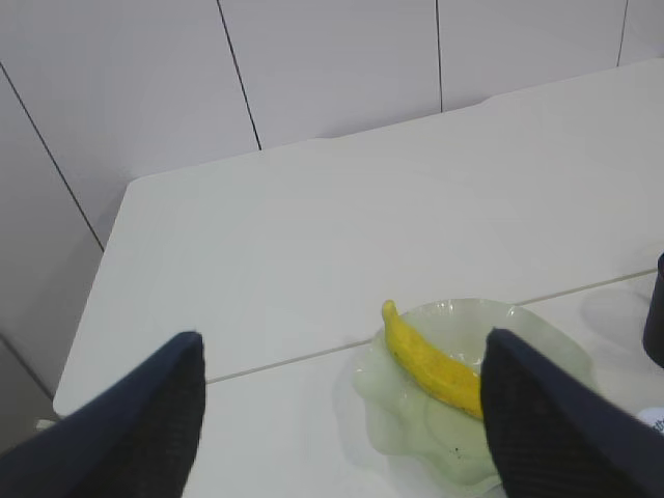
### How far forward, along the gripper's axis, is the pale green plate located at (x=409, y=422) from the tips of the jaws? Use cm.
30 centimetres

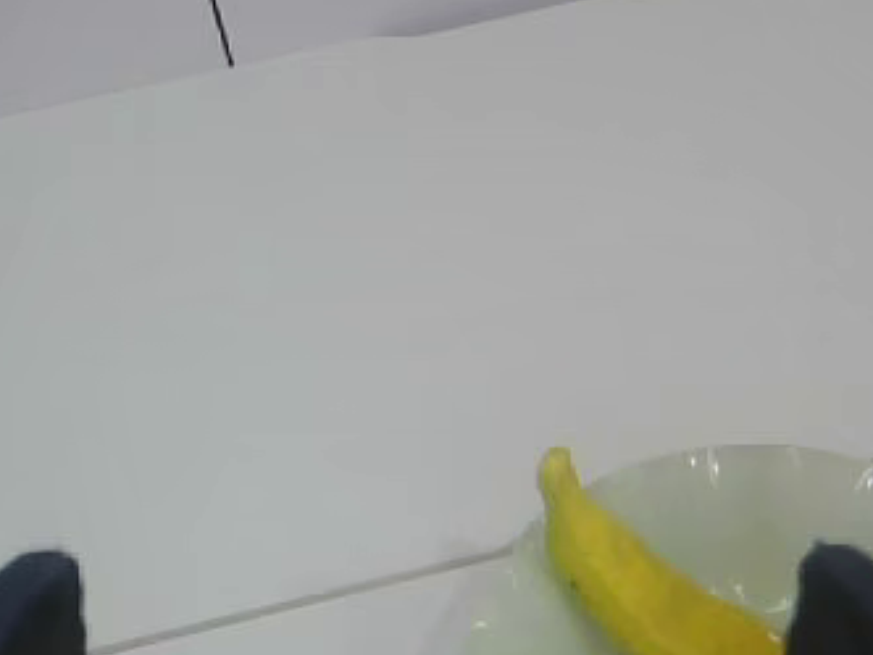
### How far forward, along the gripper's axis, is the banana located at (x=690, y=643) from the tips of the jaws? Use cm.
33 centimetres

